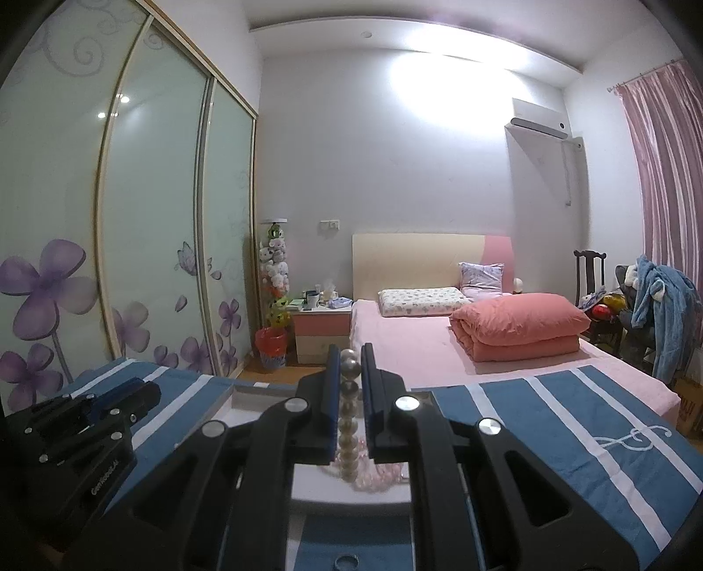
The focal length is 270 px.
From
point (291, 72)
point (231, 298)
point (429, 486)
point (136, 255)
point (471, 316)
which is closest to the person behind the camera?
point (429, 486)

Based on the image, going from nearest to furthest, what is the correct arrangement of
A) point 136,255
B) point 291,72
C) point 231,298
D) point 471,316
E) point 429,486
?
1. point 429,486
2. point 136,255
3. point 471,316
4. point 231,298
5. point 291,72

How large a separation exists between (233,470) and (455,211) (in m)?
2.518

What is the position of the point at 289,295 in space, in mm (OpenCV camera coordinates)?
(-553, 79, 2405)

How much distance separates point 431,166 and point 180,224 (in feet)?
6.787

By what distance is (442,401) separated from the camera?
1.338ft

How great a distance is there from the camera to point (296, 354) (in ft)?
7.399

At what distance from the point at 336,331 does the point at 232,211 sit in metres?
1.250

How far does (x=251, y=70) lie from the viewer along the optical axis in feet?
5.950

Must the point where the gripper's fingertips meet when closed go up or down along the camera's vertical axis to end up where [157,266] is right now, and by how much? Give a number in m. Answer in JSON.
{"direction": "up", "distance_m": 0.138}

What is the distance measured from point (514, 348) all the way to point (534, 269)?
1.682m

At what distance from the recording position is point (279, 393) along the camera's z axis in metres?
0.402

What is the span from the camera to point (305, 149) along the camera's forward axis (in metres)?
2.228

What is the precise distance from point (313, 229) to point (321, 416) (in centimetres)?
235.0

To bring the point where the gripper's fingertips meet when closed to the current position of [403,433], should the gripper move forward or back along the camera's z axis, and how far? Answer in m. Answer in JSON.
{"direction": "back", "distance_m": 0.058}

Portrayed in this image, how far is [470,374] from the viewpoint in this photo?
105.9cm

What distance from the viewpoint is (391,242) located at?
2267 mm

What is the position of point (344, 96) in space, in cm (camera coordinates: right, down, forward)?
(-5.6, -181.7, 212.5)

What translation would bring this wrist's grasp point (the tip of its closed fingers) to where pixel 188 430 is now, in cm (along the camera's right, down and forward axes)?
(-24.7, 18.2, 18.4)

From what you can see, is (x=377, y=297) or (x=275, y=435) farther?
(x=377, y=297)

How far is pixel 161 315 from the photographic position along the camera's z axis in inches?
45.14

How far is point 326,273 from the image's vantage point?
238.9 cm

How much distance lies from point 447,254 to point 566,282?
1.540 meters

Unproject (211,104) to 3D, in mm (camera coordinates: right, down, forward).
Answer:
(-941, -1235, 1339)

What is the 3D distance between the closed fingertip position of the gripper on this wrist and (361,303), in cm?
210.7

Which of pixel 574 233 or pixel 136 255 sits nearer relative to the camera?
pixel 136 255

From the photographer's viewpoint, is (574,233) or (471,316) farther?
(574,233)
